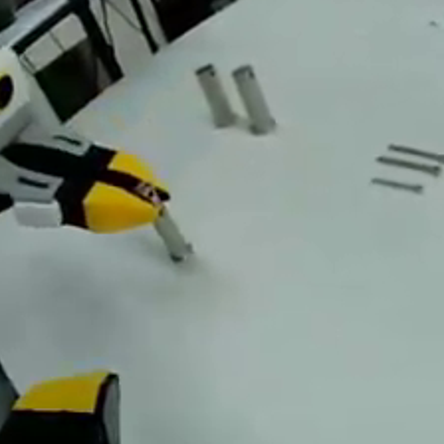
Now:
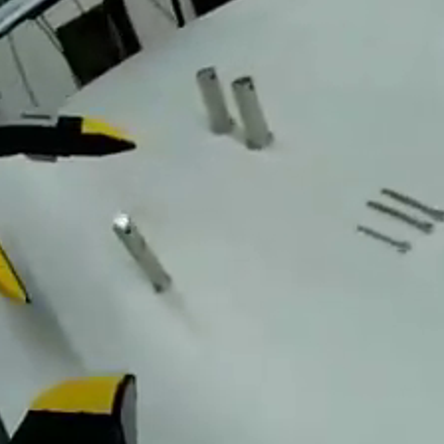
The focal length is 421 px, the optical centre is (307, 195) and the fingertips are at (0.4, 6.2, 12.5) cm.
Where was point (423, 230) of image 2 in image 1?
[431, 174]
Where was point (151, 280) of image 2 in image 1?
[170, 252]
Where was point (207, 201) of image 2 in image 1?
[221, 181]
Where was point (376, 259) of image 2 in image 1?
[392, 204]
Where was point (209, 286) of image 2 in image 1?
[232, 249]
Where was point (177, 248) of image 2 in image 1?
[197, 220]
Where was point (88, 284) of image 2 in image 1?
[106, 265]
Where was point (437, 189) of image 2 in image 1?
[438, 139]
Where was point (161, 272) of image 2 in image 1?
[181, 242]
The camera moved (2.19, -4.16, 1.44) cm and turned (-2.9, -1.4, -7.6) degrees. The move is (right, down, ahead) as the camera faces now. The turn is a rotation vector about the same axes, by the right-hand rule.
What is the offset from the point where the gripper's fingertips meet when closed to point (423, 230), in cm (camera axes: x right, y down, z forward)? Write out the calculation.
Match in image 1: (431, 174)
Lens distortion: small
With the camera's turn undone = (431, 174) rotated by (2.9, 1.4, 7.6) degrees = (446, 170)
Shift in y = 170 - 230 = -60 px
Pixels from centre = 170 - 195 = -25 px
Depth = (focal length * move down - pixels from centre * move ahead) / shift = (421 * (-4.16) - (-25) * 1.44) / (-60) = (-1751.36 - (-36)) / (-60) = -1715.36 / (-60) = 28.6 cm
Right of the camera ~ 8.1 cm
Down from the camera ~ 2.5 cm
From the fingertips = (right, down, depth) - fingertips = (8.1, 2.5, 28.6) - (0.4, 6.2, 12.5) = (7.7, -3.7, 16.1) cm
Between the fingers? no
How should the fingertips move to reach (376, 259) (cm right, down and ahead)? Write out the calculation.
Match in image 1: (392, 204)
Lens distortion: small
With the camera's turn undone = (392, 204) rotated by (2.9, 1.4, 7.6) degrees = (402, 195)
Shift in y = 195 - 259 = -64 px
Pixels from centre = 195 - 195 = 0 px
Depth = (focal length * move down - pixels from centre * move ahead) / shift = (421 * (-4.16) - 0 * 1.44) / (-64) = (-1751.36 - 0) / (-64) = -1751.36 / (-64) = 27.4 cm
Right of the camera = (x - centre x) * depth / focal length = (376 - 307) * 27.4 / 421 = 4.5 cm
Down from the camera = (y - centre y) * depth / focal length = (259 - 195) * 27.4 / 421 = 4.2 cm
From the fingertips = (right, down, depth) - fingertips = (4.5, 4.2, 27.4) - (0.4, 6.2, 12.5) = (4.1, -2.0, 14.9) cm
Between the fingers? no
